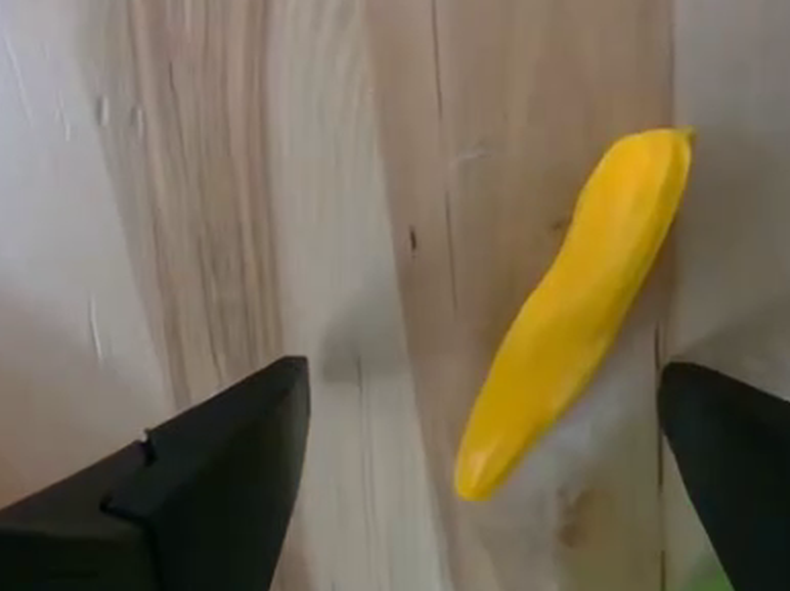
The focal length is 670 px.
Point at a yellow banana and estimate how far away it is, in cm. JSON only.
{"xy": [563, 328], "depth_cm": 10.3}
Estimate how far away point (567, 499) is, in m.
0.118
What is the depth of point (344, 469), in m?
0.118
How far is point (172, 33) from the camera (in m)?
0.097
